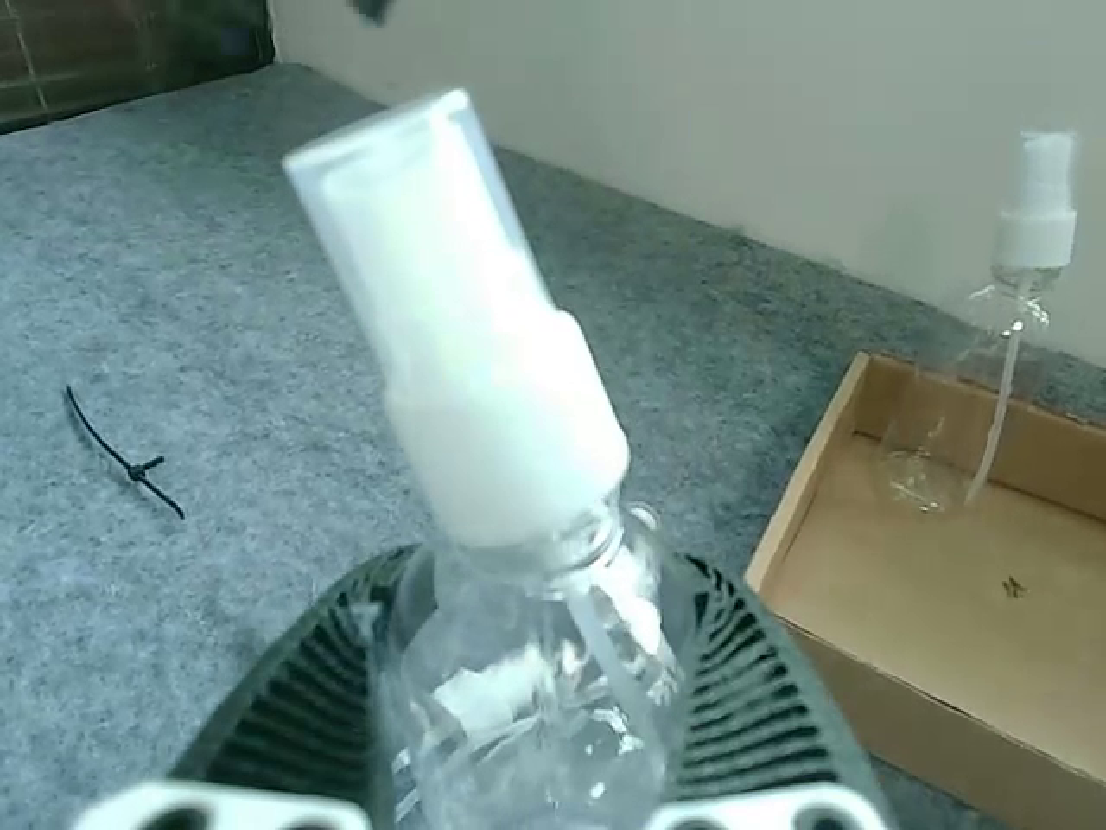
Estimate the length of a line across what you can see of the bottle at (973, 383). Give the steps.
True span: about 13.8 cm
Edges: (916, 508), (1071, 174)
Apparent span = sqrt((1071 - 916)^2 + (508 - 174)^2) = 368 px
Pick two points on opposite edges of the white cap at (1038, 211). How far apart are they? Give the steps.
True span: about 4.0 cm
Edges: (1032, 266), (1048, 134)
Apparent span = sqrt((1048 - 1032)^2 + (266 - 134)^2) = 133 px
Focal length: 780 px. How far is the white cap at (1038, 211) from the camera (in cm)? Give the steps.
Distance = focal length * true span / apparent span = 780 * 4.0 / 133 = 23.5 cm
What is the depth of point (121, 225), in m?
0.466
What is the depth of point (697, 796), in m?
0.079
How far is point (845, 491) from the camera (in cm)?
32.4
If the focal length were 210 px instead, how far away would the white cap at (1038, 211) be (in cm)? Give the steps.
Distance = focal length * true span / apparent span = 210 * 4.0 / 133 = 6.3 cm
